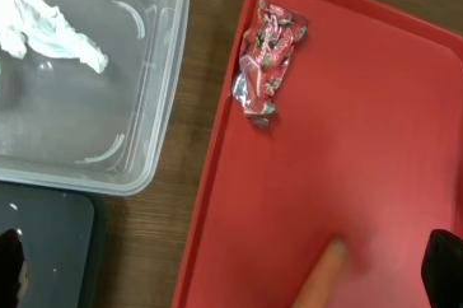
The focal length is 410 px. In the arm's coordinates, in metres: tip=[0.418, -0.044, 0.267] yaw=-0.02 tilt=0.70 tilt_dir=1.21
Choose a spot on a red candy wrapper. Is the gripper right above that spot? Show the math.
Red candy wrapper: pixel (275, 32)
Spot straight below the gripper: (137, 202)
Error right in the picture ≈ 0.121 m
Error up in the picture ≈ 0.161 m
Picture right, in the arm's axes = (cos(yaw), sin(yaw)) = (cos(-0.02), sin(-0.02)) = (1.000, -0.020)
Picture up, in the arm's axes = (-sin(yaw), cos(yaw)) = (0.020, 1.000)
Move = error right × picture right + error up × picture up = 0.121 × (1.000, -0.020) + 0.161 × (0.020, 1.000) = (0.124, 0.159) m
New position = tip + move = (0.418, -0.044) + (0.124, 0.159) = (0.542, 0.115) m
Distance to move = √(0.124² + 0.159²) = 0.202 m
Lined up (within 0.02 m)? 0.202 ≥ 0.02, so no
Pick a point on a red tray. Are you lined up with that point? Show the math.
Red tray: pixel (358, 169)
Spot straight below the gripper: (137, 202)
Error right in the picture ≈ 0.219 m
Error up in the picture ≈ 0.032 m
Picture right, in the arm's axes = (cos(yaw), sin(yaw)) = (cos(-0.02), sin(-0.02)) = (1.000, -0.020)
Picture up, in the arm's axes = (-sin(yaw), cos(yaw)) = (0.020, 1.000)
Move = error right × picture right + error up × picture up = 0.219 × (1.000, -0.020) + 0.032 × (0.020, 1.000) = (0.220, 0.028) m
New position = tip + move = (0.418, -0.044) + (0.220, 0.028) = (0.638, -0.016) m
Distance to move = √(0.220² + 0.028²) = 0.222 m
Lined up (within 0.02 m)? 0.222 ≥ 0.02, so no
